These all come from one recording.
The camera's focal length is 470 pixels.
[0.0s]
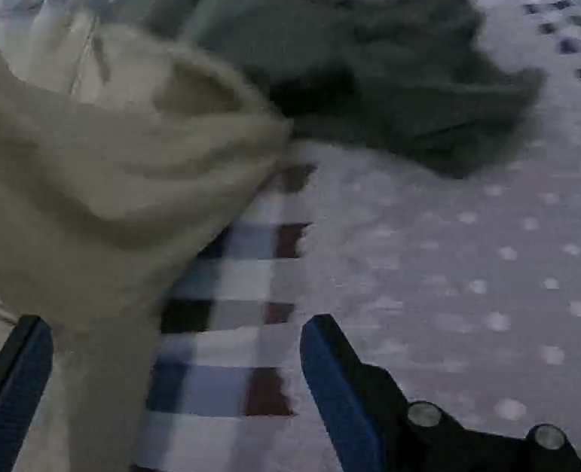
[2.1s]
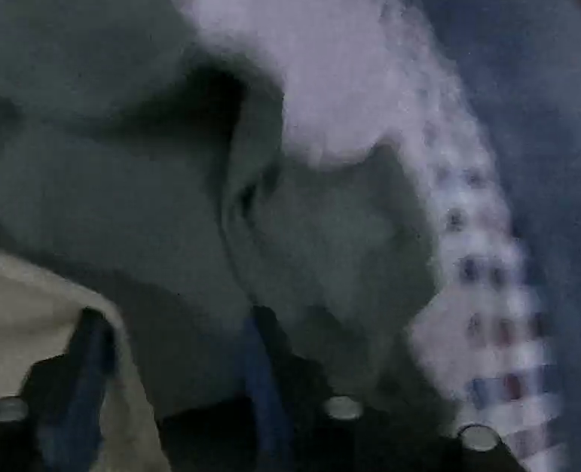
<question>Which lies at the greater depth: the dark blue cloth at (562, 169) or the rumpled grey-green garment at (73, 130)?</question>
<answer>the dark blue cloth</answer>
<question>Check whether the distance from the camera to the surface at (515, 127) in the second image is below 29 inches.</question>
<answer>yes</answer>
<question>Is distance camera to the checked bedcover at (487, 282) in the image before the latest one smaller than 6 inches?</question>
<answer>no</answer>
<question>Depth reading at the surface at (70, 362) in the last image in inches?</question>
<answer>3.3 inches</answer>
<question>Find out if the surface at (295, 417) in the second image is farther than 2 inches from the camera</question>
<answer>yes</answer>
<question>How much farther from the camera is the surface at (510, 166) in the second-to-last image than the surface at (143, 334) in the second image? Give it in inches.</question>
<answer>4.5 inches</answer>
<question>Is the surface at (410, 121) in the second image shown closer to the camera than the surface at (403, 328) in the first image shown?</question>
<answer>no</answer>
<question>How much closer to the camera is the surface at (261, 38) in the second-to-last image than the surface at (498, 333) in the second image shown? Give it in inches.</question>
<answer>2.7 inches</answer>
